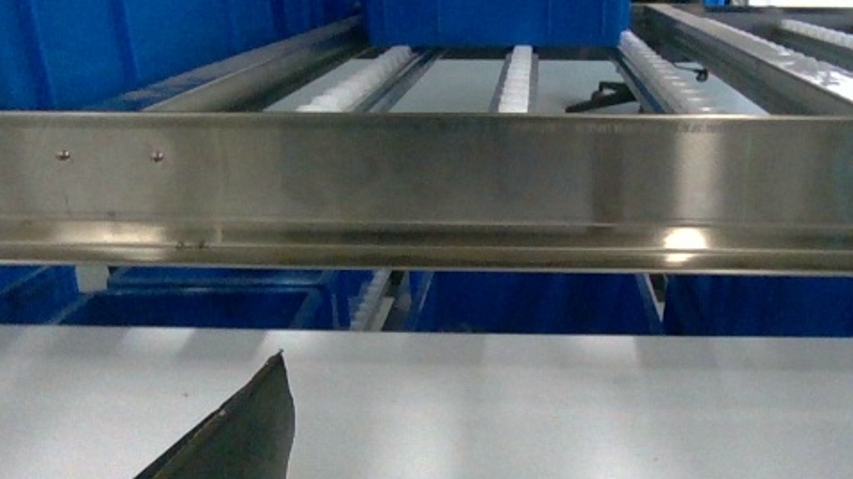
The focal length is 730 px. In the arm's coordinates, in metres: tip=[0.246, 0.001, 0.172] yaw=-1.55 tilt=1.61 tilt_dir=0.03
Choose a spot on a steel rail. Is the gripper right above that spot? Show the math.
Steel rail: pixel (503, 181)
Spot straight below the gripper: below the picture
Error right in the picture ≈ -0.017 m
Error up in the picture ≈ 0.301 m
Picture right, in the arm's axes = (cos(yaw), sin(yaw)) = (cos(-1.55), sin(-1.55)) = (0.021, -1.000)
Picture up, in the arm's axes = (-sin(yaw), cos(yaw)) = (1.000, 0.021)
Move = error right · picture right + error up · picture up = -0.017 · (0.021, -1.000) + 0.301 · (1.000, 0.021) = (0.301, 0.023) m
Target = tip + move = (0.246, 0.001) + (0.301, 0.023) = (0.547, 0.024) m
Distance to move = √(0.301² + 0.023²) = 0.302 m
Lined up (within 0.02 m)? 0.302 ≥ 0.02, so no
